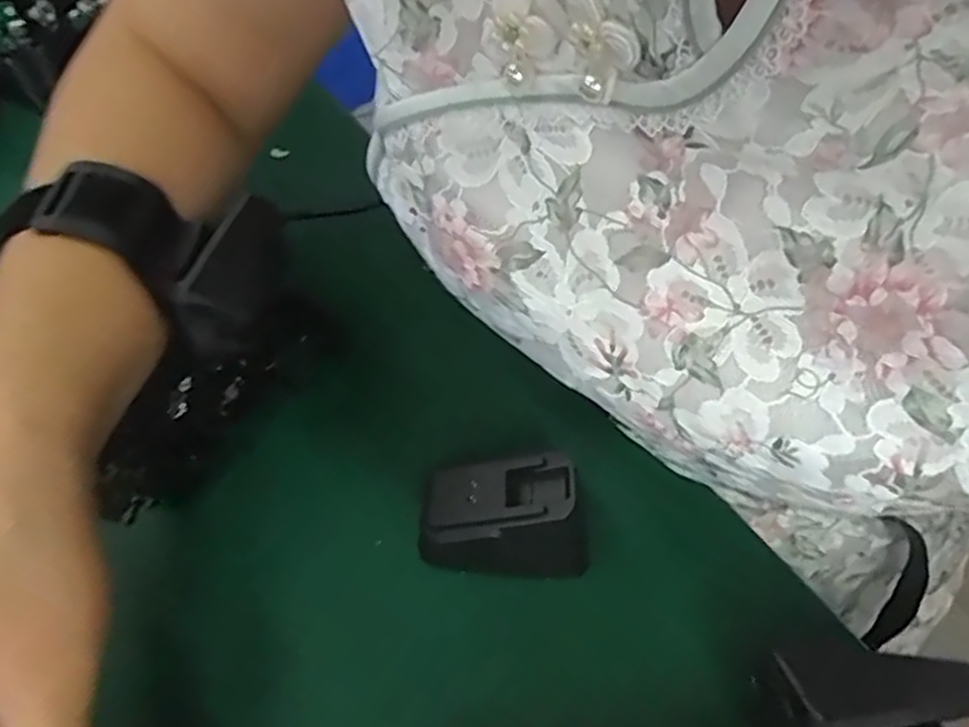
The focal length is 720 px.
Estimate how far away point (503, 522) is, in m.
0.27
